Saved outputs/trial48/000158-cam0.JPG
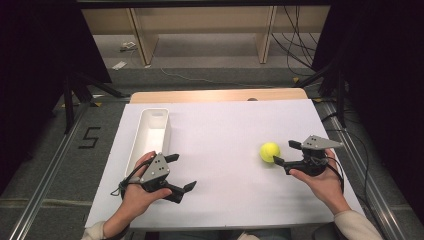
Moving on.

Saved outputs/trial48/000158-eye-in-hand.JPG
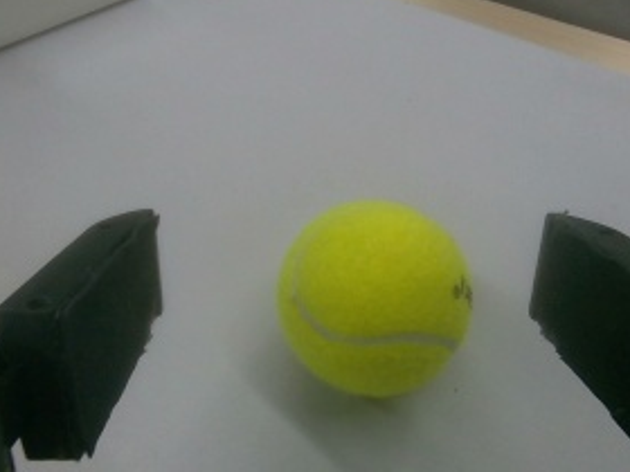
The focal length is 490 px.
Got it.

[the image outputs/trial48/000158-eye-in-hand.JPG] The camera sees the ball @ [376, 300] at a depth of 140 millimeters.
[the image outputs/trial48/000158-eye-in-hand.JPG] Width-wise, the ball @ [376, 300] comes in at 61 millimeters.
